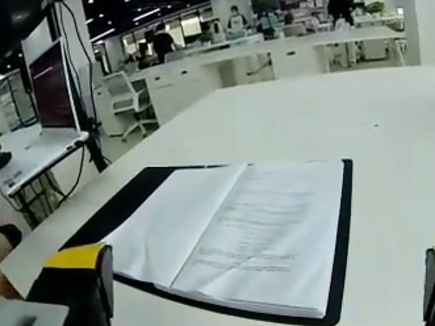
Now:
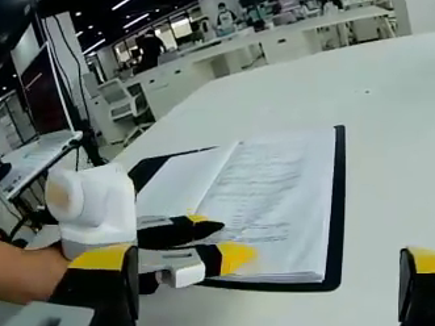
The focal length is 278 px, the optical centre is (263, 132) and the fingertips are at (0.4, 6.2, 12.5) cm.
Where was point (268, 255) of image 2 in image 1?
[273, 286]
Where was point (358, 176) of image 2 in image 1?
[362, 214]
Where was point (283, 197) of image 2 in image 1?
[290, 229]
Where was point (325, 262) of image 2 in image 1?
[327, 298]
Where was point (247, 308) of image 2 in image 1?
out of view
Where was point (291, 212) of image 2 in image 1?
[297, 245]
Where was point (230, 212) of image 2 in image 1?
[237, 238]
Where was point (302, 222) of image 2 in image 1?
[307, 256]
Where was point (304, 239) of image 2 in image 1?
[308, 273]
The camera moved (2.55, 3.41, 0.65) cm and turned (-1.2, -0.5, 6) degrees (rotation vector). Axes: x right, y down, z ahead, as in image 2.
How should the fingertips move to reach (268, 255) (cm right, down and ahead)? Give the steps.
Same point in image 1: (273, 286)
Lens distortion: too large to triangulate
Estimated depth ≈ 25.9 cm
Right of the camera ≈ 0.5 cm
Down from the camera ≈ 12.3 cm
Offset = (right, down, depth) - fingertips = (0.5, 12.3, 25.9) - (0.4, 6.2, 12.5) = (0.1, 6.1, 13.4) cm
Between the fingers? no
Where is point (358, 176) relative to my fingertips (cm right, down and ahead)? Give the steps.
Same point in image 1: (362, 214)
Lens distortion: too large to triangulate
Estimated depth ≈ 34.6 cm
Right of the camera ≈ 12.4 cm
Down from the camera ≈ 5.8 cm
Offset = (right, down, depth) - fingertips = (12.4, 5.8, 34.6) - (0.4, 6.2, 12.5) = (12.0, -0.4, 22.1) cm
Between the fingers? no
